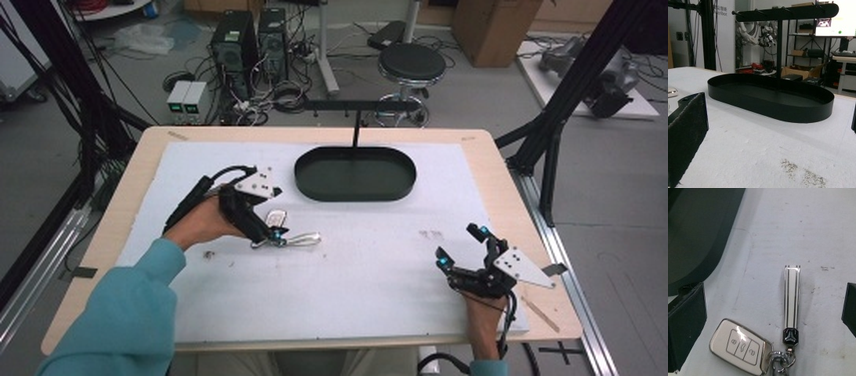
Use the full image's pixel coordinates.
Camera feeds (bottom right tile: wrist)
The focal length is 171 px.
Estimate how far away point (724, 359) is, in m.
0.171
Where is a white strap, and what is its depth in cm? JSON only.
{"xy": [791, 297], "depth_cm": 19.5}
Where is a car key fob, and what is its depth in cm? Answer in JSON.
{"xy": [742, 344], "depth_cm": 17.4}
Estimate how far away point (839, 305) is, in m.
0.189
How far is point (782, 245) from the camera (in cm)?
23.6
